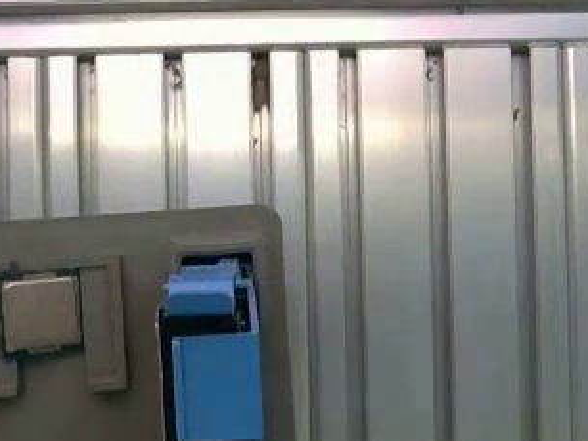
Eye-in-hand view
Edge to edge, the small square silver chip at (41, 313) spans 1.3 inches.
The distance between the camera and the small square silver chip at (41, 313) comes out to 12.9 inches.
